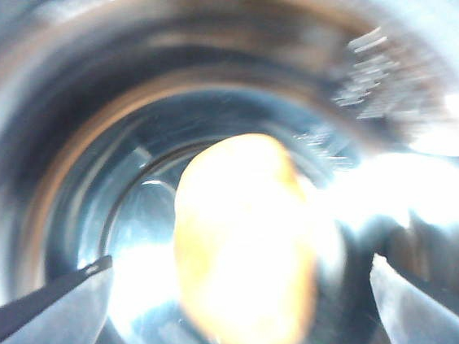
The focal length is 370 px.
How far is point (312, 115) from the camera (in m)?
0.187
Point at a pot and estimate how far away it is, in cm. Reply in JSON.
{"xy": [67, 163], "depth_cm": 17.9}
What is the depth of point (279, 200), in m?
0.140
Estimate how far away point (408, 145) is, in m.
0.162
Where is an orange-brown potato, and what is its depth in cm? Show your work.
Position in the image: (243, 244)
Endpoints: (173, 248), (316, 248)
Span in the image = 316 - 173 = 143 px
True span ~ 5.7 cm
Distance from the camera = focal length * true span / span in the image = 370 * 5.7 / 143 = 14.7 cm
